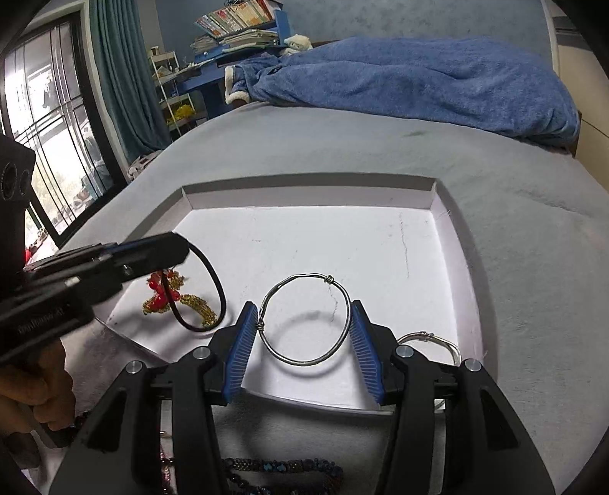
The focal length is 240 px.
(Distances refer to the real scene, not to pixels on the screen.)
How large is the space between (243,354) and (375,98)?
0.820 metres

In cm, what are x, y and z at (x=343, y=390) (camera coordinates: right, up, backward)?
(2.1, -7.6, -10.8)

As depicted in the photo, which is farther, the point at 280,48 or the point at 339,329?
the point at 280,48

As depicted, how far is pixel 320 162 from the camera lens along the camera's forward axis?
13.36 inches

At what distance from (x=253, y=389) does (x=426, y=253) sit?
157 mm

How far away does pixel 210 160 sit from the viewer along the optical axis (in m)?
0.435

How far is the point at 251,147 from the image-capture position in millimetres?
452

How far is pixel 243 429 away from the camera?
0.320ft

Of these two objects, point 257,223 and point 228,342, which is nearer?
point 228,342

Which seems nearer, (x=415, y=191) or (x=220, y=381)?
(x=220, y=381)

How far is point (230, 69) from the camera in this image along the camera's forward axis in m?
0.733

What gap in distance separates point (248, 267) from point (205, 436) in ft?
0.499

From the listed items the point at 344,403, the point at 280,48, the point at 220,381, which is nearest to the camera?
the point at 220,381

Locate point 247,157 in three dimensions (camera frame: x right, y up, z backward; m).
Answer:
(-0.106, 0.167, -0.407)

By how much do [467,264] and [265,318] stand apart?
5.47 inches

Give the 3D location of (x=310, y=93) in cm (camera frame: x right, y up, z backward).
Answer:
(2.4, 56.5, -73.3)

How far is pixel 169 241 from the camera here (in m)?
0.113

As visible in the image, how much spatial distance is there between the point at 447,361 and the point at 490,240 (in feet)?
0.451

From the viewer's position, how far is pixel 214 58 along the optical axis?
100.8cm

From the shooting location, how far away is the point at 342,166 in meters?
0.321

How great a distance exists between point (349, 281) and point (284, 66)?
1.022 m

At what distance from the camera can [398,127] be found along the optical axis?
45.2cm

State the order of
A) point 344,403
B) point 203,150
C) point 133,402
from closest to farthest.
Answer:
point 133,402
point 344,403
point 203,150
